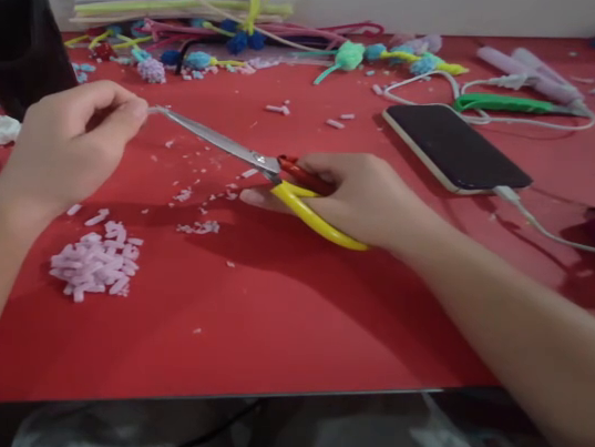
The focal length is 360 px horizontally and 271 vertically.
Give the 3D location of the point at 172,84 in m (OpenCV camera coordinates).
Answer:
(-0.152, -0.232, 0.410)

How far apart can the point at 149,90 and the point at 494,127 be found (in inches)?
16.12

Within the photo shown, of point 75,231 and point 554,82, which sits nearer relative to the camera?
point 75,231

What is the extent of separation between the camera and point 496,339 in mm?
265

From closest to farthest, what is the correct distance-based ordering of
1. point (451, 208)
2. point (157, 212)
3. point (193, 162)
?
point (157, 212), point (193, 162), point (451, 208)

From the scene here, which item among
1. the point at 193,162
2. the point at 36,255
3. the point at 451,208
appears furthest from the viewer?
the point at 451,208

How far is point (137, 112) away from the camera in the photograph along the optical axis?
20.1cm

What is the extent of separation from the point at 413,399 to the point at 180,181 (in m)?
0.314

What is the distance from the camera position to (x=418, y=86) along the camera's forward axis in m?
0.518

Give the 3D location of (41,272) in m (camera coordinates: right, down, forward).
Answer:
(-0.186, 0.050, 0.227)

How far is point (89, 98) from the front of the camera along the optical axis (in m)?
0.179

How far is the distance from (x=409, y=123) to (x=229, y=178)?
0.726ft

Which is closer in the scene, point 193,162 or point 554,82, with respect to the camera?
point 193,162

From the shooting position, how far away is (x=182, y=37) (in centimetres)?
45.1

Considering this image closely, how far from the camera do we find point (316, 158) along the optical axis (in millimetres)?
290

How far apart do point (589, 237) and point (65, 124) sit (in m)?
0.425

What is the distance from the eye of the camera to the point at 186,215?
0.957 feet

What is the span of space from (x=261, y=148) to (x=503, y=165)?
223 millimetres

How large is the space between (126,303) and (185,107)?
29.5cm

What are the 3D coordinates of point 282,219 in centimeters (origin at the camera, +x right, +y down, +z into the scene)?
(-1.5, -0.5, 31.2)

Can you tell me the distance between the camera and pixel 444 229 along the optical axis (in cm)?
27.0

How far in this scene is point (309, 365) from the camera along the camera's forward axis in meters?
0.249
